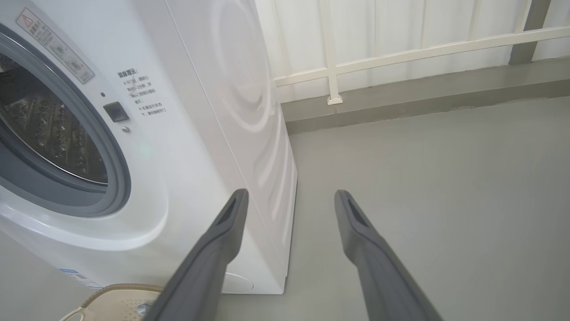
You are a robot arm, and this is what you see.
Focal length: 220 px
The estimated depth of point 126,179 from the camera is 0.328 m.
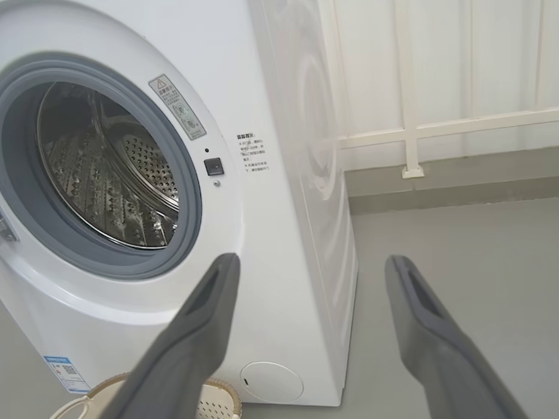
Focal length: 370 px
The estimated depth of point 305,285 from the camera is 0.508 m.
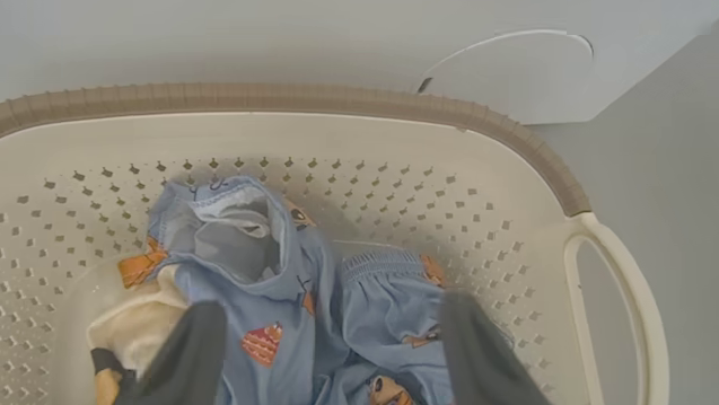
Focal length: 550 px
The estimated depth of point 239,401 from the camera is 0.241 m.
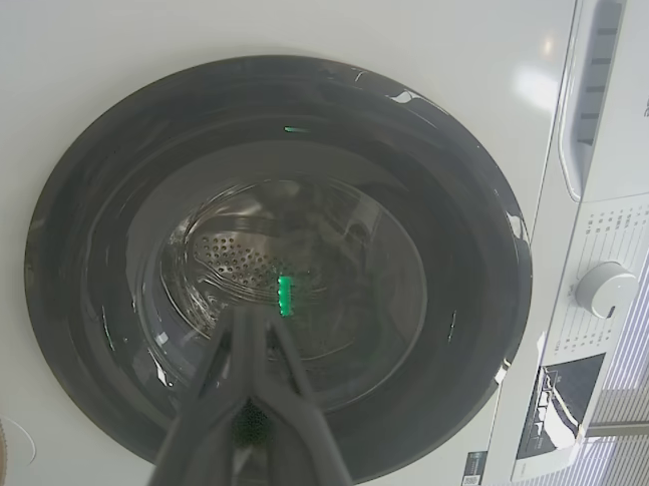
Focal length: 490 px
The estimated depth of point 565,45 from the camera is 0.418 m.
